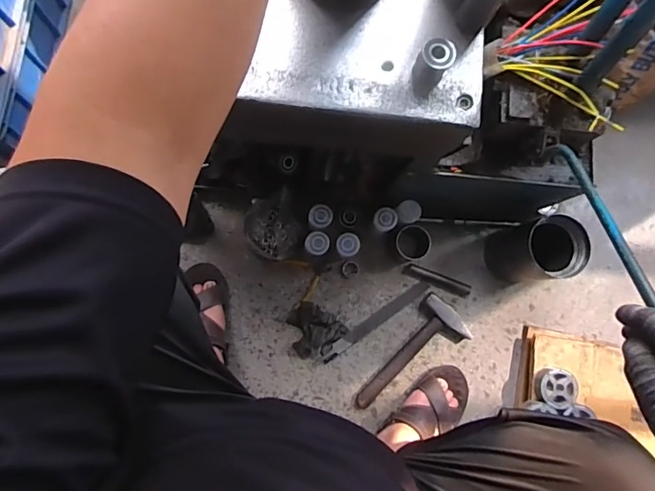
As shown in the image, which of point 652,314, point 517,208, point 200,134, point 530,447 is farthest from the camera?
point 517,208

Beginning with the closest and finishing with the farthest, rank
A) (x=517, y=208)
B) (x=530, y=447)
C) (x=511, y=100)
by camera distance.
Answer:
1. (x=530, y=447)
2. (x=511, y=100)
3. (x=517, y=208)

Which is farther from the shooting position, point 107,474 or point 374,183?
point 374,183

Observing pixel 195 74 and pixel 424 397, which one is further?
pixel 424 397

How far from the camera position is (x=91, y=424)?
0.20 metres

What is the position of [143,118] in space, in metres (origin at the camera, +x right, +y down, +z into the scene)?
(-0.089, -0.062, 0.213)

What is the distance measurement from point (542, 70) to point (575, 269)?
393 millimetres

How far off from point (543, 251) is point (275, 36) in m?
0.66

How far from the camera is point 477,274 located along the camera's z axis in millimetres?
989

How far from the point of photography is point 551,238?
0.89 meters

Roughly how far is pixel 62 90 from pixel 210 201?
720 mm

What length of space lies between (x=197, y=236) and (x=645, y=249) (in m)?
0.99

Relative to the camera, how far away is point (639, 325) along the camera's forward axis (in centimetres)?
36.1

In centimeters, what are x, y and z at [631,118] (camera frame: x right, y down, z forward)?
(69.8, -29.2, 105.5)

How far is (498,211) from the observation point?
0.95 meters

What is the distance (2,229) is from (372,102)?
43.2 centimetres

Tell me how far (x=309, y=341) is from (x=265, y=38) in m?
0.57

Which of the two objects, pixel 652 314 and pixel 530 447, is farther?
pixel 530 447

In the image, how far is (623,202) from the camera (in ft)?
3.43

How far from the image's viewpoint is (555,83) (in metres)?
0.64

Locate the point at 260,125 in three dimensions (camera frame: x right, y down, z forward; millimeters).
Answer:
(-119, -212, 780)

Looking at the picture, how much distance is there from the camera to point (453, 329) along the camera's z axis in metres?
0.94

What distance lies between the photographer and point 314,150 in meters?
0.86
